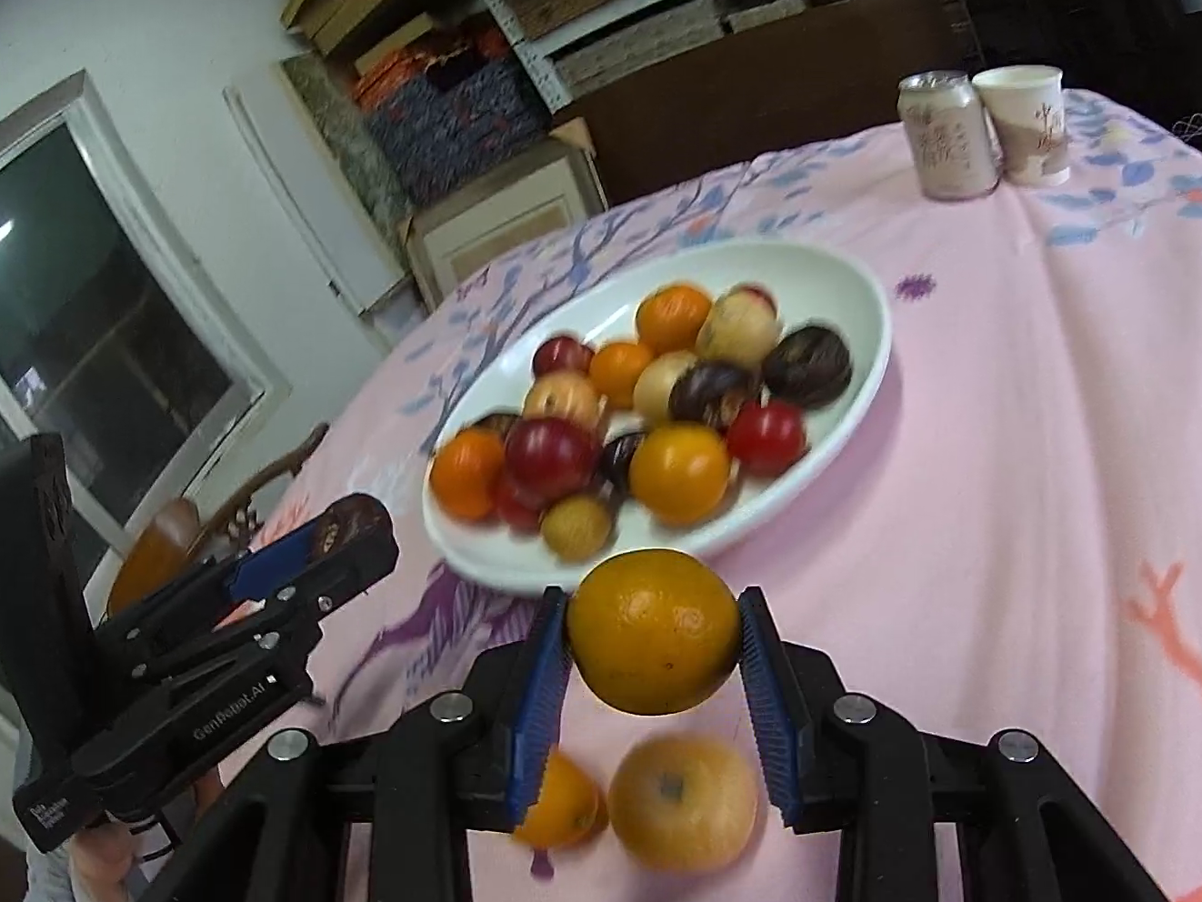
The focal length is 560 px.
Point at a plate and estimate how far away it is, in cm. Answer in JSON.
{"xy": [811, 282], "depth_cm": 28.8}
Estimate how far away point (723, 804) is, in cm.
12.5
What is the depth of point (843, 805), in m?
0.061
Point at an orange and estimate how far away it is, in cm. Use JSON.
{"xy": [654, 635], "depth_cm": 10.5}
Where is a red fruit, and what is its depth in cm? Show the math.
Position in the image: (553, 454)
Endpoints: (504, 445), (593, 472)
Size in the image = √((593 − 504)² + (472 − 445)²) = 93 px
Real size ≈ 3.9 cm
Distance from the camera = focal length × real size ÷ size in the image = 560 × 3.9 ÷ 93 = 23.5 cm
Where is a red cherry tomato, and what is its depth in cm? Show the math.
Position in the image: (766, 437)
Endpoints: (728, 445), (805, 432)
Size in the image = √((805 − 728)² + (445 − 432)²) = 78 px
Real size ≈ 3.0 cm
Distance from the camera = focal length × real size ÷ size in the image = 560 × 3.0 ÷ 78 = 21.5 cm
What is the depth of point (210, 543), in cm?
89.8
